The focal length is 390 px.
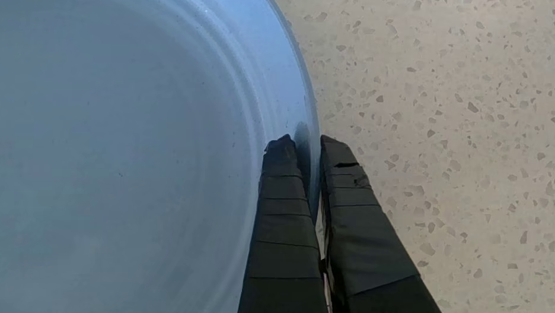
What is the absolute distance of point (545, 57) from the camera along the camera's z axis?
15.5cm

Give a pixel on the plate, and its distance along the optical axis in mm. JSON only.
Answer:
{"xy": [79, 174], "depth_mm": 160}

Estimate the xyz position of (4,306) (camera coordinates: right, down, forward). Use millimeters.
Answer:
(-107, 59, 150)

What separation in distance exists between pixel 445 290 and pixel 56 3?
0.643 ft

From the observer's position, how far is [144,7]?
169mm

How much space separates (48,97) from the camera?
0.165 m

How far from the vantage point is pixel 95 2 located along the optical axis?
6.71 inches

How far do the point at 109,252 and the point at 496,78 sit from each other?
0.557 ft

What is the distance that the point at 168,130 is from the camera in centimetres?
16.3

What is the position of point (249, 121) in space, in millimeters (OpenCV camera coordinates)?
(-11, -14, 154)

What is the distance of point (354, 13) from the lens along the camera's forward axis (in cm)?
16.1

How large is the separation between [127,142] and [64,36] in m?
0.055

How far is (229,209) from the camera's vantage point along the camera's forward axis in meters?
0.151

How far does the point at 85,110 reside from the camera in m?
0.164

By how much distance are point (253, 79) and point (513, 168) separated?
106mm
